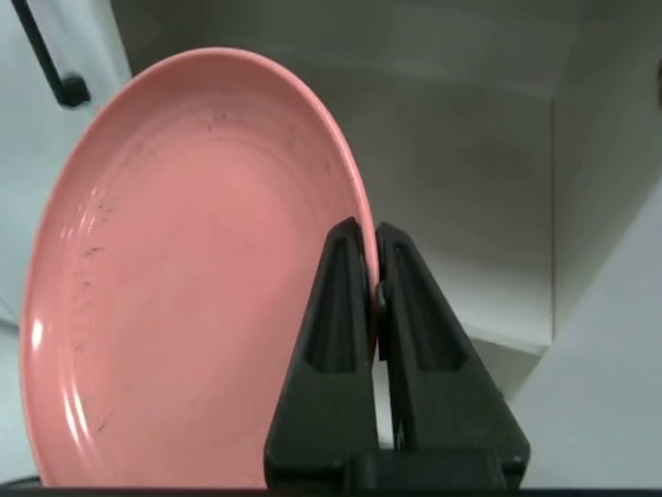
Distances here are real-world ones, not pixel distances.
the spot at pixel [271, 320] ↔ the spot at pixel [311, 61] distance - 68.1 cm
relative depth the spot at pixel [636, 420] wrt the spot at pixel [217, 428] - 8.3 cm
the spot at pixel [316, 66] depth value - 73.7 cm
the spot at pixel [637, 129] distance to camera - 31.5 cm
